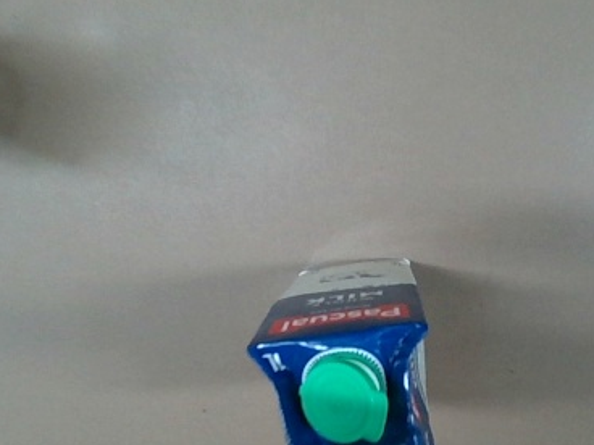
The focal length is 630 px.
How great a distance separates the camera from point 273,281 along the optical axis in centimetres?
43.1

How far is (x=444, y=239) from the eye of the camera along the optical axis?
41.4 centimetres

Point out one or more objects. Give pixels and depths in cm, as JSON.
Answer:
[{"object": "milk", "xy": [349, 390], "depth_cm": 22.1}]

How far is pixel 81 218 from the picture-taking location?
444mm

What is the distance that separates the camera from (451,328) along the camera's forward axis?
16.47 inches

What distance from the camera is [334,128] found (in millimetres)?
417

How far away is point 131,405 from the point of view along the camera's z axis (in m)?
0.451

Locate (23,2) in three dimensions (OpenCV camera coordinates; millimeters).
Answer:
(-176, -142, 435)

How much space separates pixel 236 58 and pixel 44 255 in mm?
190

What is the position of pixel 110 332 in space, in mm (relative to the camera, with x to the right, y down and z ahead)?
(-131, 79, 448)

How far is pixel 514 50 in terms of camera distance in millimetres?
399

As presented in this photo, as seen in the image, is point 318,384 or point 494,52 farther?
point 494,52

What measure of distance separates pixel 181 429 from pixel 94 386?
70mm

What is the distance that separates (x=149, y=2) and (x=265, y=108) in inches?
3.94

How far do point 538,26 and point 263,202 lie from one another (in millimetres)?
210

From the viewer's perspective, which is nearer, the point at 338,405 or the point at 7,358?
the point at 338,405

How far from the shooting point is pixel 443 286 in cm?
41.7

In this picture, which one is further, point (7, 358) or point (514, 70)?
point (7, 358)
